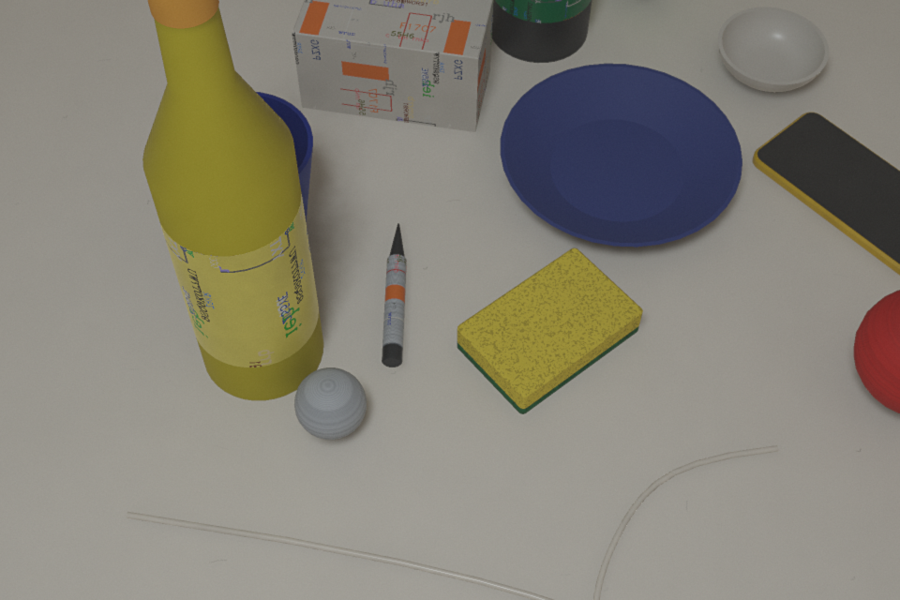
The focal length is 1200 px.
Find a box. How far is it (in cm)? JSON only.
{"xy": [396, 59], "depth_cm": 81.6}
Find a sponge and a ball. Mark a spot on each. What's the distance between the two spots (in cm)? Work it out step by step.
Sponge: at (548, 329), depth ≈ 74.0 cm
Ball: at (330, 403), depth ≈ 69.1 cm
Gap in the image plane ≈ 13.6 cm
Depth gap = 74.0 - 69.1 = 4.9 cm
Straight-line distance = sqrt(gap in the image plane^2 + depth gap^2) = sqrt(13.6^2 + 4.9^2) = 14.5 cm
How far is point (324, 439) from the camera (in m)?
0.707
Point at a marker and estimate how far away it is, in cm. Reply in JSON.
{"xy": [395, 304], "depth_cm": 76.3}
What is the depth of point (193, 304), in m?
0.667
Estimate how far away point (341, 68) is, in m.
0.834
